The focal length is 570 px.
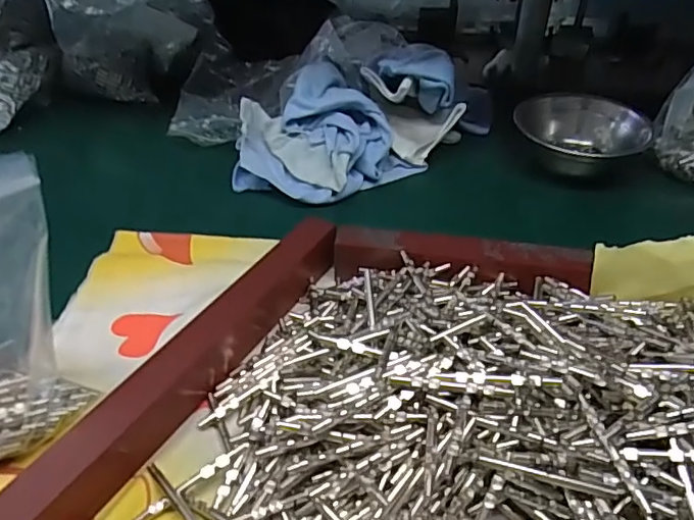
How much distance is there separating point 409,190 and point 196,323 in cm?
27.2

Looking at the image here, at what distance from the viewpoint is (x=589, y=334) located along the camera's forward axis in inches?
13.93

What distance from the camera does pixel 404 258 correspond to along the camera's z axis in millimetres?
410

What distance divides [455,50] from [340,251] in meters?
0.456

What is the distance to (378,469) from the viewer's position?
0.994 feet

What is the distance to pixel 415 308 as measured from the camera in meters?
0.382

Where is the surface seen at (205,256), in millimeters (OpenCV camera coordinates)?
(-116, -3, 469)

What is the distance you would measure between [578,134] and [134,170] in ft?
1.694

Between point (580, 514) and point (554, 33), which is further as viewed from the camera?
point (554, 33)

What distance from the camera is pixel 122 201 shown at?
71.8 centimetres

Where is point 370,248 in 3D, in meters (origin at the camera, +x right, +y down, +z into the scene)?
(0.018, -0.009, 0.422)

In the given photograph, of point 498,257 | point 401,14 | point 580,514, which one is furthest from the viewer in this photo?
point 401,14

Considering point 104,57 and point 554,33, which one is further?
point 554,33

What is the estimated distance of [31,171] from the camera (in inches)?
11.13

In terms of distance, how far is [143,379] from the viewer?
1.070 ft

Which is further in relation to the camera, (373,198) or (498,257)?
(373,198)

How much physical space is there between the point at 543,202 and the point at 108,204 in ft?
1.678

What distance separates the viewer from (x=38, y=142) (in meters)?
0.643

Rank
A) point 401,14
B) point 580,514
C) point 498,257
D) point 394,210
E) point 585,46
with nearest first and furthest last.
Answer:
point 580,514, point 498,257, point 394,210, point 585,46, point 401,14

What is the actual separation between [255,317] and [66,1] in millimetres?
485

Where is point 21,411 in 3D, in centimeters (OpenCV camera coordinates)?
(-18.1, 8.5, 31.9)

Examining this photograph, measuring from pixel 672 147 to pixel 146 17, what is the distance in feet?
1.930

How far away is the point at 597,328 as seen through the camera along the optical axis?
35.5 cm
